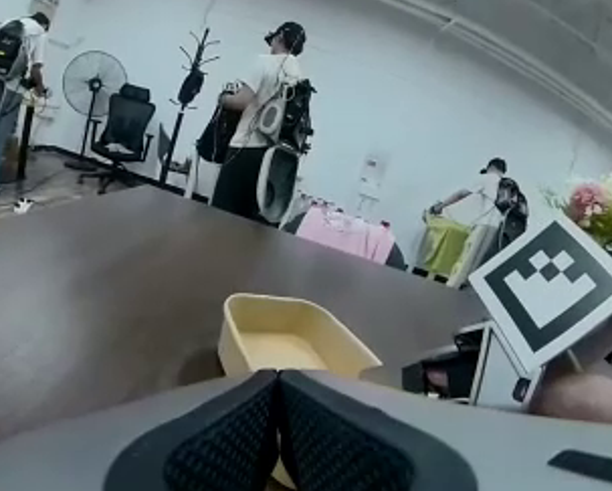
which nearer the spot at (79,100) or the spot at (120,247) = The spot at (120,247).
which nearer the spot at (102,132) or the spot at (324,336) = The spot at (324,336).
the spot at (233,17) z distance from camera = 2.80 m.
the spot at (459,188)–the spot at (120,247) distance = 3.57 m.
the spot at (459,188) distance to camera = 3.27 m.
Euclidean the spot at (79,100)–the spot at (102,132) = 0.47 m.
